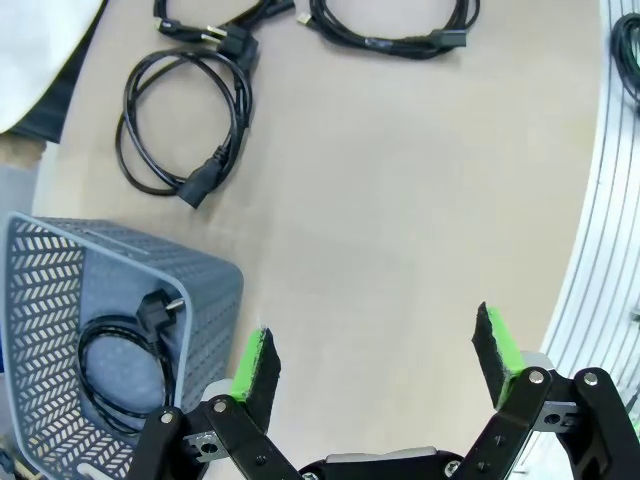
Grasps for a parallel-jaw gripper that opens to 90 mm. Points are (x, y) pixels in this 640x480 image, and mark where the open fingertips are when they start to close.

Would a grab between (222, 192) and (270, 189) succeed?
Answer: No

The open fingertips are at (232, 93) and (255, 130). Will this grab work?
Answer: No

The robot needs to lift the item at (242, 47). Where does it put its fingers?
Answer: [[192, 90], [220, 15]]

